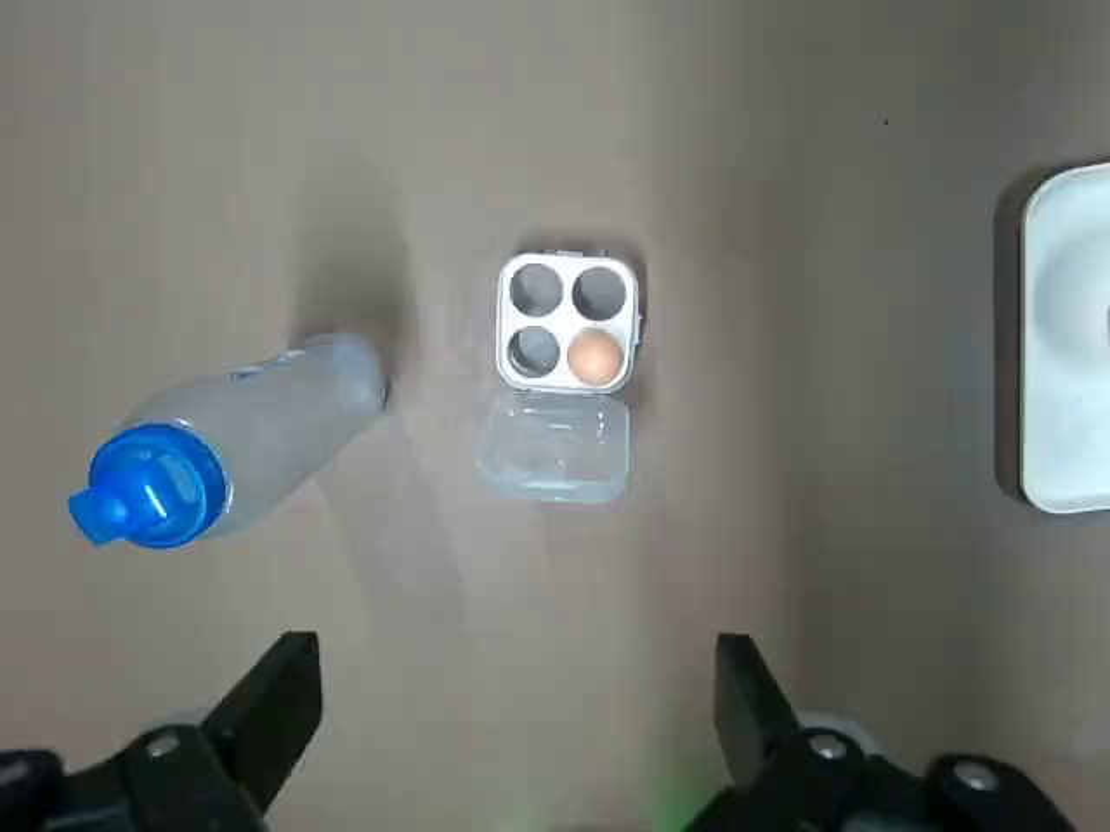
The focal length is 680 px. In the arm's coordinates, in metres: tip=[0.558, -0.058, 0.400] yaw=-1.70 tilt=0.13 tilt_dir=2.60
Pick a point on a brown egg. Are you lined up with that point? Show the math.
Brown egg: at (595, 356)
Spot straight below the gripper: (579, 377)
Offset right in the picture ≈ 0.012 m
Offset up in the picture ≈ 0.017 m
Picture right, in the arm's axes = (cos(yaw), sin(yaw)) = (cos(-1.70), sin(-1.70)) = (-0.129, -0.992)
Picture up, in the arm's axes = (-sin(yaw), cos(yaw)) = (0.992, -0.129)
Move = offset right × picture right + offset up × picture up = 0.012 × (-0.129, -0.992) + 0.017 × (0.992, -0.129) = (0.015, -0.014) m
Target = tip + move = (0.558, -0.058) + (0.015, -0.014) = (0.573, -0.072) m
Length of the move = √(0.015² + (-0.014)²) = 0.021 m
Lined up (within 0.02 m)? 0.021 ≥ 0.02, so no
